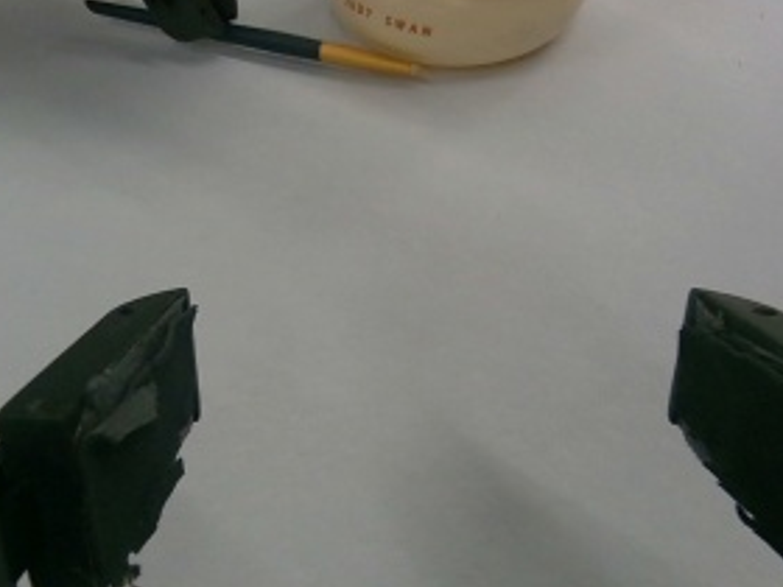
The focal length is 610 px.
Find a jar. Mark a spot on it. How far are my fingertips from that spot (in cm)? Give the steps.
Where the fingertips would meet: at (424, 331), depth ≈ 11.2 cm
Jar: at (448, 12), depth ≈ 20.6 cm
Forward = object depth - fingertip depth = 20.6 - 11.2 = 9.4 cm
Right of the fingertips ≈ 1.6 cm
Down from the fingertips ≈ -10.3 cm
Distance = sqrt(forward^2 + right^2 + down^2) = sqrt(9.4^2 + 1.6^2 + (-10.3)^2) = 14.0 cm
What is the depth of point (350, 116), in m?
0.218
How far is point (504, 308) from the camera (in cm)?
16.6
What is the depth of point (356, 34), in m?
0.233
